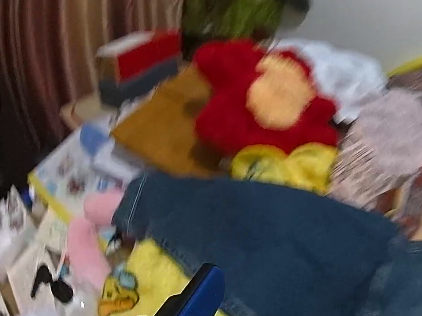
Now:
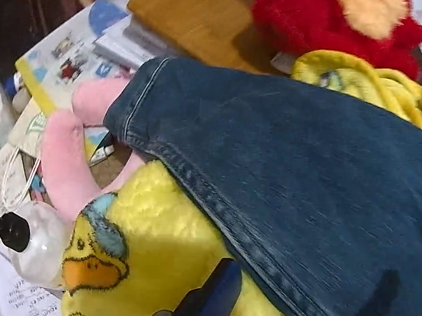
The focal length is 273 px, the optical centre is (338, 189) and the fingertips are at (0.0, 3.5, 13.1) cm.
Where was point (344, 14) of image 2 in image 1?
[255, 119]
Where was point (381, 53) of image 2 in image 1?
[295, 134]
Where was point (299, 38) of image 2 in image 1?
[230, 143]
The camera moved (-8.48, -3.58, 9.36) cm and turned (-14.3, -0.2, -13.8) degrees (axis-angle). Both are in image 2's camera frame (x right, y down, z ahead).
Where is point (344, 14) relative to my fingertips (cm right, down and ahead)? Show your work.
In image 1: (255, 119)
Lens distortion: too large to triangulate
Depth ≈ 24.8 cm
Right of the camera ≈ 0.7 cm
Down from the camera ≈ -18.8 cm
From the fingertips = (right, down, depth) - fingertips = (0.7, -18.8, 24.8) - (0.0, 3.5, 13.1) = (0.7, -22.3, 11.7) cm
Between the fingers? no
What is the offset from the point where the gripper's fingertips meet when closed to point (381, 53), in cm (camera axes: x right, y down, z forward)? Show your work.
In image 1: (295, 134)
Lens distortion: too large to triangulate
Depth ≈ 29.7 cm
Right of the camera ≈ 5.3 cm
Down from the camera ≈ -16.4 cm
From the fingertips = (right, down, depth) - fingertips = (5.3, -16.4, 29.7) - (0.0, 3.5, 13.1) = (5.3, -19.9, 16.6) cm
Between the fingers? no
